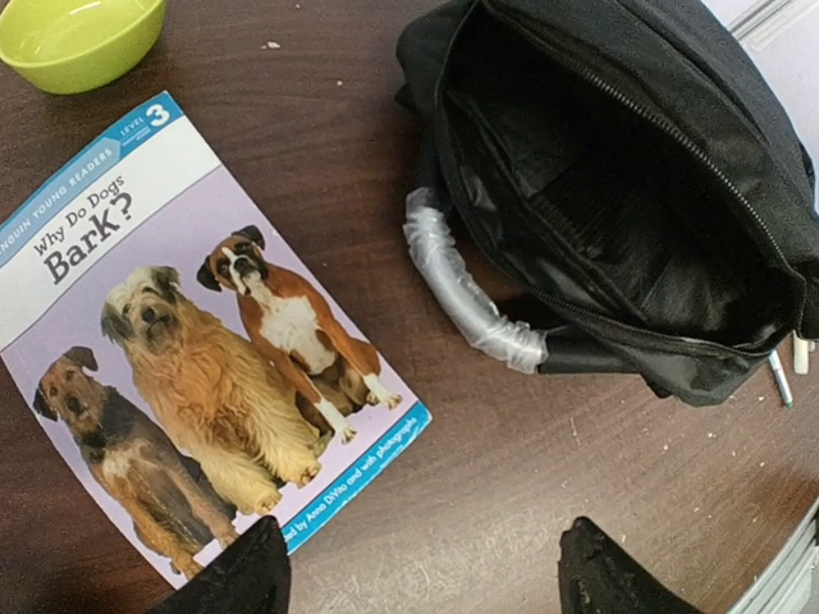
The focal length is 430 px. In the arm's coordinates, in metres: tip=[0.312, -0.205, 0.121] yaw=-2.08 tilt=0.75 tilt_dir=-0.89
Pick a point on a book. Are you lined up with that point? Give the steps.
Book: pixel (200, 383)
Going straight down, the gripper lands at: (352, 490)
Gap right in the image: about -0.072 m
Gap up in the image: about 0.045 m
Image right, in the arm's axes = (cos(yaw), sin(yaw)) = (cos(-2.08), sin(-2.08)) = (-0.487, -0.873)
Image up, in the arm's axes = (-sin(yaw), cos(yaw)) = (0.873, -0.487)
Move = gap right * image right + gap up * image up = -0.072 * (-0.487, -0.873) + 0.045 * (0.873, -0.487) = (0.074, 0.041) m
Target = tip + move = (0.312, -0.205) + (0.074, 0.041) = (0.386, -0.164) m
Length of the move = sqrt(0.074^2 + 0.041^2) = 0.085 m
Lined up (within 0.02 m)? 0.085 >= 0.02, so no
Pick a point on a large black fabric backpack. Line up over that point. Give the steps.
Large black fabric backpack: pixel (561, 120)
Going straight down, the gripper lands at: (352, 490)
Gap right in the image: about 0.088 m
Gap up in the image: about 0.182 m
Image right, in the arm's axes = (cos(yaw), sin(yaw)) = (cos(-2.08), sin(-2.08)) = (-0.487, -0.873)
Image up, in the arm's axes = (-sin(yaw), cos(yaw)) = (0.873, -0.487)
Move = gap right * image right + gap up * image up = 0.088 * (-0.487, -0.873) + 0.182 * (0.873, -0.487) = (0.116, -0.165) m
Target = tip + move = (0.312, -0.205) + (0.116, -0.165) = (0.428, -0.370) m
Length of the move = sqrt(0.116^2 + (-0.165)^2) = 0.202 m
Already lined up (within 0.02 m)? 0.202 >= 0.02, so no
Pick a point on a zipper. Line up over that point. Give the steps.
Zipper: pixel (567, 60)
Going straight down, the gripper lands at: (352, 490)
Gap right in the image: about 0.043 m
Gap up in the image: about 0.144 m
Image right, in the arm's axes = (cos(yaw), sin(yaw)) = (cos(-2.08), sin(-2.08)) = (-0.487, -0.873)
Image up, in the arm's axes = (-sin(yaw), cos(yaw)) = (0.873, -0.487)
Move = gap right * image right + gap up * image up = 0.043 * (-0.487, -0.873) + 0.144 * (0.873, -0.487) = (0.105, -0.108) m
Target = tip + move = (0.312, -0.205) + (0.105, -0.108) = (0.417, -0.313) m
Length of the move = sqrt(0.105^2 + (-0.108)^2) = 0.151 m
Already lined up (within 0.02 m)? 0.151 >= 0.02, so no
